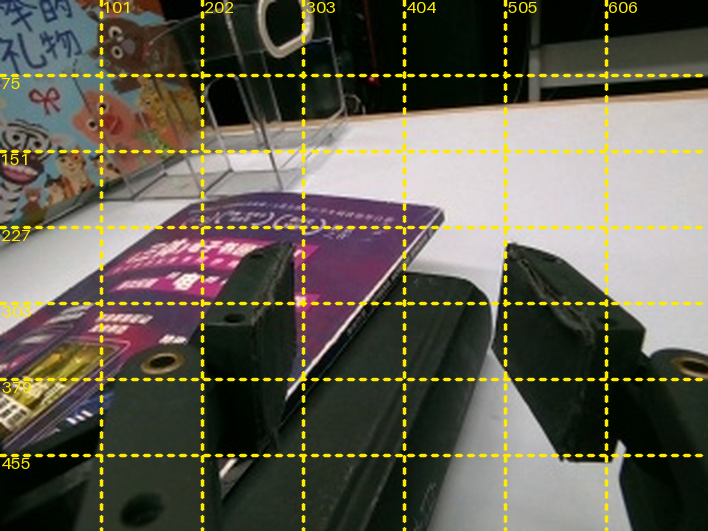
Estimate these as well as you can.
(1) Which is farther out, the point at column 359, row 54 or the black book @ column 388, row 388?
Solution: point at column 359, row 54
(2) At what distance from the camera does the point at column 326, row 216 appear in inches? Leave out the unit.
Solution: 9.2
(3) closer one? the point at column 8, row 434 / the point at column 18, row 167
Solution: point at column 8, row 434
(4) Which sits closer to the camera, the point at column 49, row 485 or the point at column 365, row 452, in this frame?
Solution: point at column 49, row 485
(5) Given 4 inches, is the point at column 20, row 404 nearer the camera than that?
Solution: nope
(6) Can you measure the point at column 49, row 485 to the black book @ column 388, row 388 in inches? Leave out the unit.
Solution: 4.0
